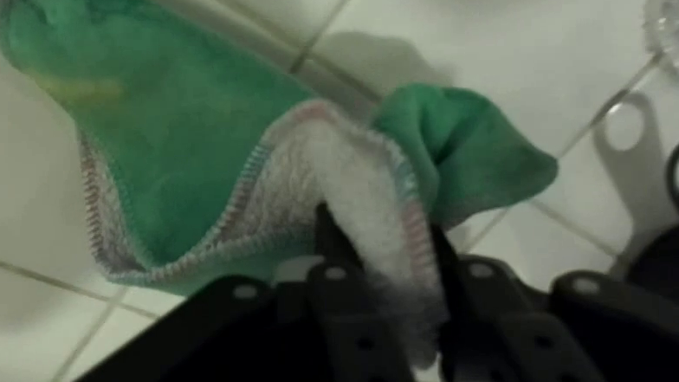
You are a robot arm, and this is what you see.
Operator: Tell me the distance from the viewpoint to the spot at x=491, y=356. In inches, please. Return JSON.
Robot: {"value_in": 4.2}
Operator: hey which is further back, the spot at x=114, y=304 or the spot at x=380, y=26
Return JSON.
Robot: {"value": "spot at x=114, y=304"}
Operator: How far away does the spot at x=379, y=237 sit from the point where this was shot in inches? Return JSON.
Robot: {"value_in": 5.2}
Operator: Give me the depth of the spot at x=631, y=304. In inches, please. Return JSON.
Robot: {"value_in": 4.8}
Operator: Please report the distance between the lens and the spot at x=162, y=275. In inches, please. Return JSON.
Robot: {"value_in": 6.4}
